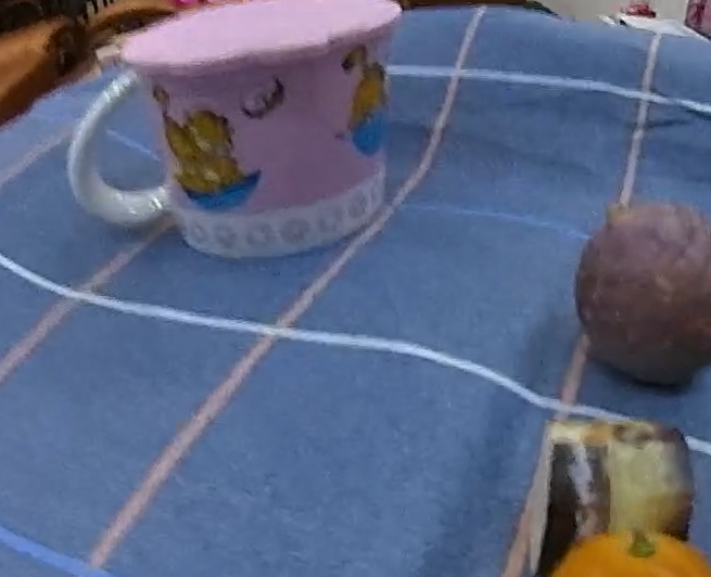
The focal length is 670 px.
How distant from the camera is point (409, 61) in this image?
0.328 meters

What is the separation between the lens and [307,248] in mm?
248

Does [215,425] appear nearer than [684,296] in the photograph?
No

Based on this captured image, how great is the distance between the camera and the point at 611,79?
0.927 ft

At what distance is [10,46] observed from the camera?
2.817 meters

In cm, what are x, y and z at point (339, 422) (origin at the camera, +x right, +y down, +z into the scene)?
(-0.4, 3.4, 16.8)

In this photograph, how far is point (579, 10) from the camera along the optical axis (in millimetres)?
3322

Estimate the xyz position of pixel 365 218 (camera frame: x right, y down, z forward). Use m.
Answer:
(0.003, -0.027, 0.260)

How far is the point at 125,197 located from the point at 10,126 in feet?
0.460

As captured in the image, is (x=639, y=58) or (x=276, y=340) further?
(x=639, y=58)

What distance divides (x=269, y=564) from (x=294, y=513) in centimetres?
1.4

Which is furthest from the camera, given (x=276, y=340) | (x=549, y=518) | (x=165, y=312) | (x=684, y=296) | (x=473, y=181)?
(x=473, y=181)

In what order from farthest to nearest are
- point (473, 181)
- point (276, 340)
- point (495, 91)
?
point (495, 91)
point (473, 181)
point (276, 340)

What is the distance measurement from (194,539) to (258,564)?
0.68 inches

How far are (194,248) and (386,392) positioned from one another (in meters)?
0.117

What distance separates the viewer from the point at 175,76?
206 mm

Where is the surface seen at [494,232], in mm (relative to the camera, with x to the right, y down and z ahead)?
(51, -21, 245)

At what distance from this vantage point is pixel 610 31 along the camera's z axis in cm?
29.6

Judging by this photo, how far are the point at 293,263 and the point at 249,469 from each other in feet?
0.321

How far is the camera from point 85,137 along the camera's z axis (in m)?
0.240

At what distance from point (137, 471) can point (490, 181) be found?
0.186 m

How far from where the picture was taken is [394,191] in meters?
0.284

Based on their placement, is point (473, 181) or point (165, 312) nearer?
point (165, 312)
